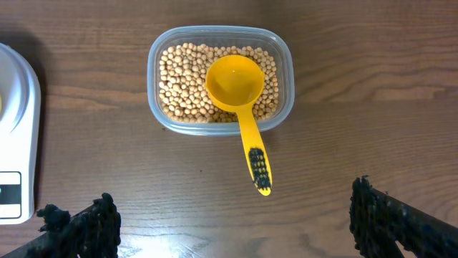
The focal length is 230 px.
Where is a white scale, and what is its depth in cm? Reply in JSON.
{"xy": [19, 86], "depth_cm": 26.6}
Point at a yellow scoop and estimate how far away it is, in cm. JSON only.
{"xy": [234, 84], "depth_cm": 27.1}
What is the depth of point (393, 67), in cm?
36.0
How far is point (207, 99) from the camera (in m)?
0.27
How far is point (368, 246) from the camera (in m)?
0.08
